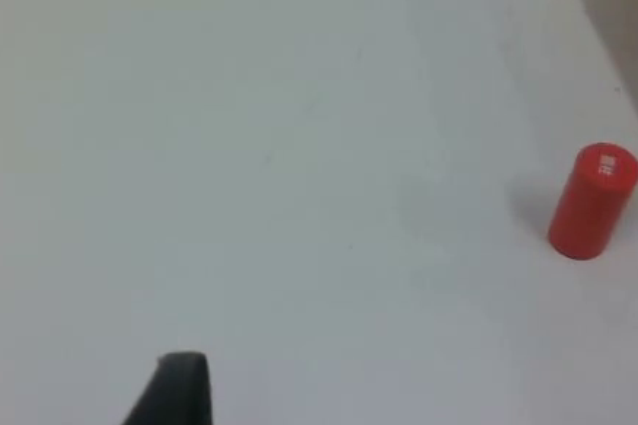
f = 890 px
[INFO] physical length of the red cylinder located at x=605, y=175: 0.064 meters.
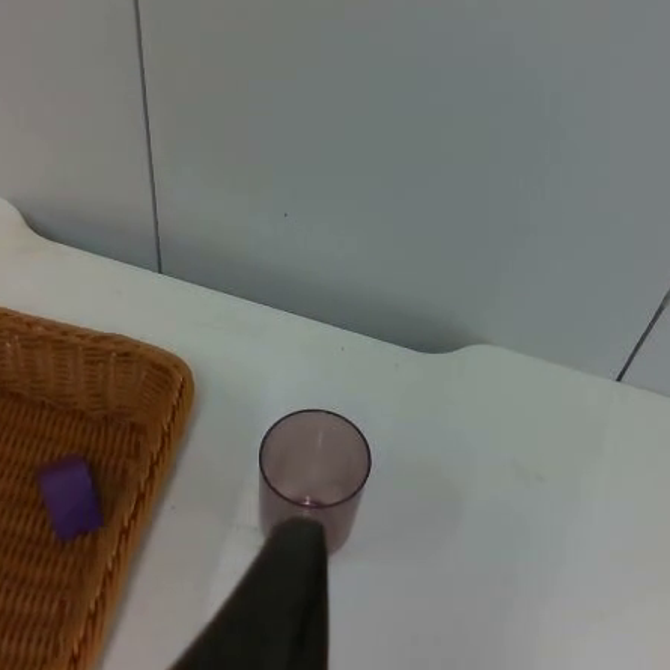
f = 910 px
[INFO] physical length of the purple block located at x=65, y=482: 0.050 meters.
